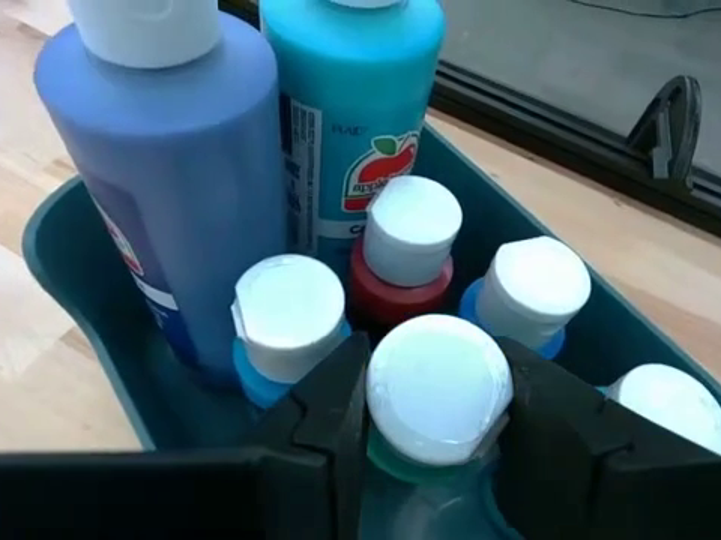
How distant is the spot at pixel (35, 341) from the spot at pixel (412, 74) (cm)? About 19.3 centimeters.
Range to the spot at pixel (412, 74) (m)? About 0.125 meters.
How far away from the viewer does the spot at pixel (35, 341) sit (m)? About 0.213 meters.
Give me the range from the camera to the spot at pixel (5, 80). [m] About 0.307 meters.
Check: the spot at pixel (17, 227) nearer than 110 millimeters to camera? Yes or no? No.
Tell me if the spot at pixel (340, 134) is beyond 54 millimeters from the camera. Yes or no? Yes.
